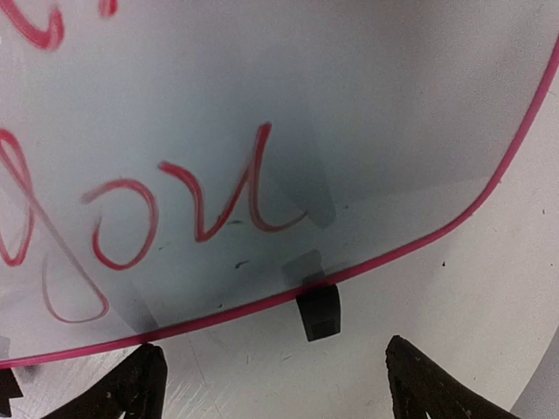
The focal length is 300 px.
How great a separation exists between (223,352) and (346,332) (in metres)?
0.058

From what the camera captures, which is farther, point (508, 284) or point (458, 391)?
point (508, 284)

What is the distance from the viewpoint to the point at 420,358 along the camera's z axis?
83mm

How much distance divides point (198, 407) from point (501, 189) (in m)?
0.209

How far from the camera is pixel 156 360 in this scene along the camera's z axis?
0.303ft

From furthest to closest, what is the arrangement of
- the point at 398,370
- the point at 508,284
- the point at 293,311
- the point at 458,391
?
the point at 508,284
the point at 293,311
the point at 398,370
the point at 458,391

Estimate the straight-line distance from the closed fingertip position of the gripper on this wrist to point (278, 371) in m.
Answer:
0.040

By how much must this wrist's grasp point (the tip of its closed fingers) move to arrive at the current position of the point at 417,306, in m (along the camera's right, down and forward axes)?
(0.073, -0.001, 0.045)

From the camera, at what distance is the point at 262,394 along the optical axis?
4.91 inches

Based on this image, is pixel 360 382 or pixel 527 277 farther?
pixel 527 277

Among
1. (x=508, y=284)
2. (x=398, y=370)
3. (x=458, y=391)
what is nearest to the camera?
(x=458, y=391)

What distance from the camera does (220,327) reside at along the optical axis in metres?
0.120

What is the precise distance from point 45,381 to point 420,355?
169 millimetres

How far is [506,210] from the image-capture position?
15.0 cm

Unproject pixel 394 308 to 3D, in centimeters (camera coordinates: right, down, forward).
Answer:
(6.0, 4.9, 13.6)

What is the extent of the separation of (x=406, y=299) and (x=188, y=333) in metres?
0.105

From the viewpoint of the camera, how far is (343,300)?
0.130 m

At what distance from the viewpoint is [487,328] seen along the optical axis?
152 millimetres

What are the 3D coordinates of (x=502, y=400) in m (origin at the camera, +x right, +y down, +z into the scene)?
(0.190, 0.158, 0.163)

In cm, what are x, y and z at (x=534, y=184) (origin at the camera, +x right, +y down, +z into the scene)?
(18.6, -1.8, 15.7)

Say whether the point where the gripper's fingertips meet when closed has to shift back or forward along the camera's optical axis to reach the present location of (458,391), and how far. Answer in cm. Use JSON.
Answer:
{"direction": "back", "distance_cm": 3.3}

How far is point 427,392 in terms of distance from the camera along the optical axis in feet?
0.241

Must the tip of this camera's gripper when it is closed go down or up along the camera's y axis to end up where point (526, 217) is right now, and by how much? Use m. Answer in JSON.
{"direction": "up", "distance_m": 0.046}

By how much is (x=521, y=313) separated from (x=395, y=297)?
0.130 meters

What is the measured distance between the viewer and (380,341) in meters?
0.135

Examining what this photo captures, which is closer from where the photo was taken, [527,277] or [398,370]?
[398,370]

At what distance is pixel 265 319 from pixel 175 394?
5.8cm
